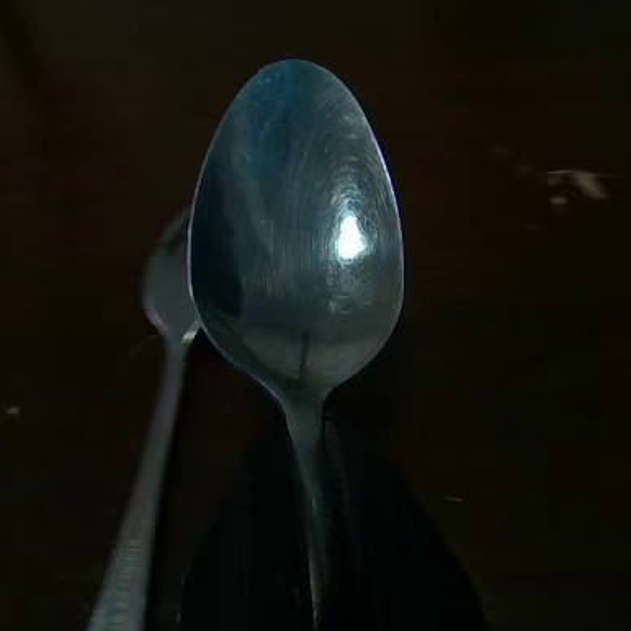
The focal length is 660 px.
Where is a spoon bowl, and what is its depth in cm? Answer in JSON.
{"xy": [295, 232], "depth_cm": 11.9}
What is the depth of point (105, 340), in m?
0.171
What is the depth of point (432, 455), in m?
0.136
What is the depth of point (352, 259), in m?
0.119
